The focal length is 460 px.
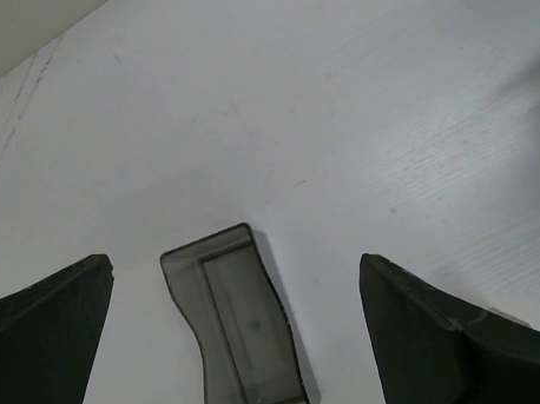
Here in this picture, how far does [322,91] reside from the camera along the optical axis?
0.417 meters

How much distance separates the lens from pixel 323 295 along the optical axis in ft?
1.303

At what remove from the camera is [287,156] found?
41.8cm

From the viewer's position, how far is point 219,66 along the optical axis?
44.1cm

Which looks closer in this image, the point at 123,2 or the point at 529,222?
the point at 529,222

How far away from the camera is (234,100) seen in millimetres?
435

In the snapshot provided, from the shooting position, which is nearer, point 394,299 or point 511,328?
point 511,328

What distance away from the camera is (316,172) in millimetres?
410

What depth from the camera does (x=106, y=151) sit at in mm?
460

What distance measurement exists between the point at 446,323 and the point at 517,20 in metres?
0.383

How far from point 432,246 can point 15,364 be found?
0.346 meters

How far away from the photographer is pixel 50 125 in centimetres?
47.8

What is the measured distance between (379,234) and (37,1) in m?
0.382

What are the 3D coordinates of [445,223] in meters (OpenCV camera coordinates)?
(0.143, 0.017, 0.382)

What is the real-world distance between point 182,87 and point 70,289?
360 mm

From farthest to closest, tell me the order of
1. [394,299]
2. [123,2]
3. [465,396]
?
[123,2]
[394,299]
[465,396]

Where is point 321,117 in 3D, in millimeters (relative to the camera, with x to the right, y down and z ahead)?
(45, -75, 414)

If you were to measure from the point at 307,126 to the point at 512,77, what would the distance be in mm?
170

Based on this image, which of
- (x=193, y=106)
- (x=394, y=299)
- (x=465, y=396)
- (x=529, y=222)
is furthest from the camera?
(x=193, y=106)

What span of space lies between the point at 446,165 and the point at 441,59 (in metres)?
0.091

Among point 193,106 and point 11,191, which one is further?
point 11,191

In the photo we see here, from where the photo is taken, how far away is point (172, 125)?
447 millimetres

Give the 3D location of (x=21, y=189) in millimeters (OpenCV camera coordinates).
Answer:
(-265, -14, 478)
